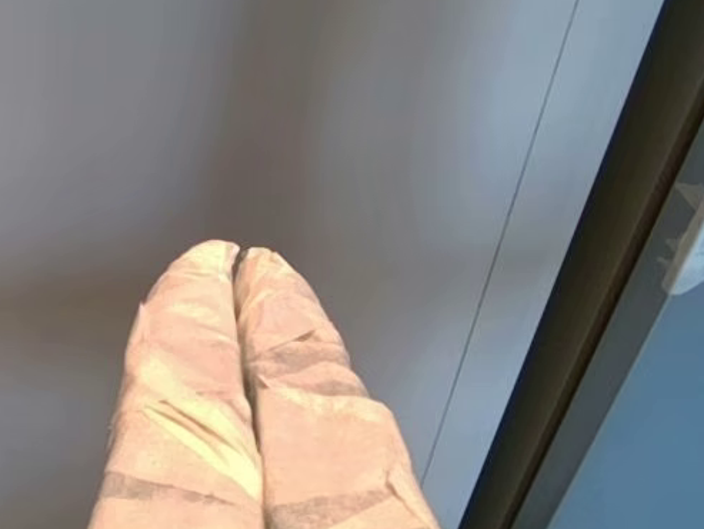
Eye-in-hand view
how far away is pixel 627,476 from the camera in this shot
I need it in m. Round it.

Approx. 1.01 metres

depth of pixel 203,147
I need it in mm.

Approx. 658 millimetres

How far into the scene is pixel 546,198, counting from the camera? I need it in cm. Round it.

Approx. 81 centimetres

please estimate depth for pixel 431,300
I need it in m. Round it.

Approx. 0.85 metres

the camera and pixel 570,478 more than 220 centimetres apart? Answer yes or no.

No

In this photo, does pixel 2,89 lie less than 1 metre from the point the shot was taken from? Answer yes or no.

Yes

